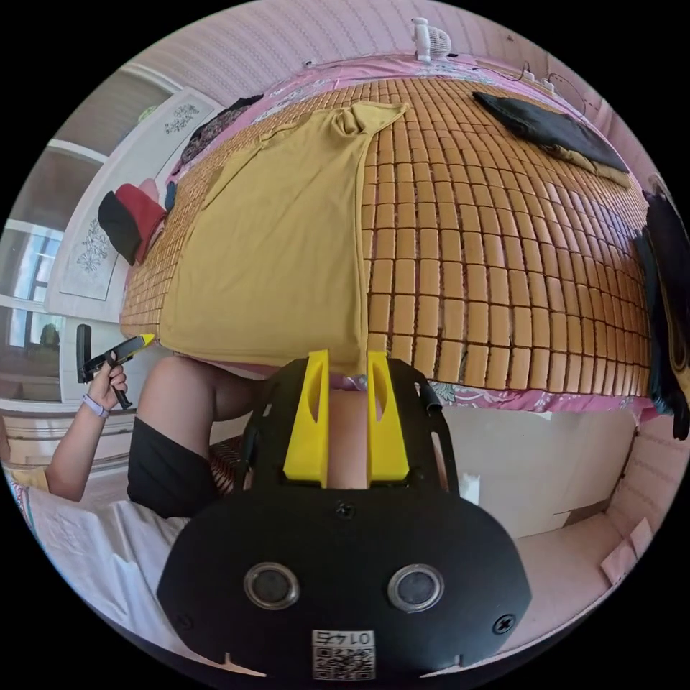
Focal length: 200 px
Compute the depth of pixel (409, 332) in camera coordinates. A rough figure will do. 202 mm
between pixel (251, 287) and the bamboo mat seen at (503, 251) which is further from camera pixel (251, 287)
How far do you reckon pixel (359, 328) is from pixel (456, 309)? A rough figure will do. 106 mm
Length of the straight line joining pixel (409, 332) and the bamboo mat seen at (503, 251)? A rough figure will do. 149 mm
